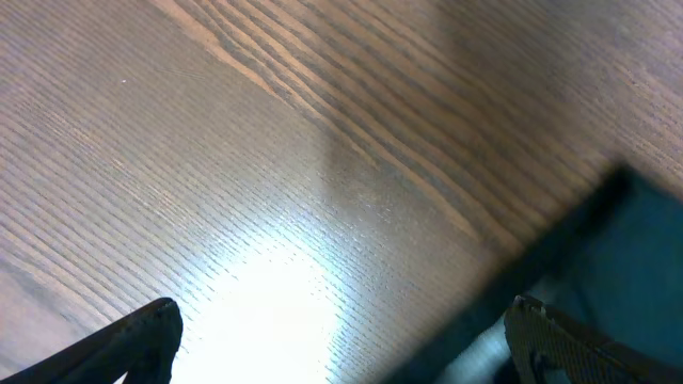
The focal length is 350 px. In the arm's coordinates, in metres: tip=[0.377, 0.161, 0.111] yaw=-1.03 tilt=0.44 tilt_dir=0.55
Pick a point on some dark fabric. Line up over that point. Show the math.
Dark fabric: at (608, 254)
Spot straight below the gripper: (344, 244)
Error right in the picture ≈ 0.164 m
Error up in the picture ≈ -0.004 m
Picture right, in the arm's axes = (cos(yaw), sin(yaw)) = (cos(-1.03), sin(-1.03)) = (0.515, -0.857)
Picture up, in the arm's axes = (-sin(yaw), cos(yaw)) = (0.857, 0.515)
Move = error right × picture right + error up × picture up = 0.164 × (0.515, -0.857) + (-0.004) × (0.857, 0.515) = (0.081, -0.143) m
Target = tip + move = (0.377, 0.161) + (0.081, -0.143) = (0.458, 0.018) m
Length of the move = √(0.081² + (-0.143)²) = 0.164 m
Lined up already (within 0.02 m)? 0.164 ≥ 0.02, so no
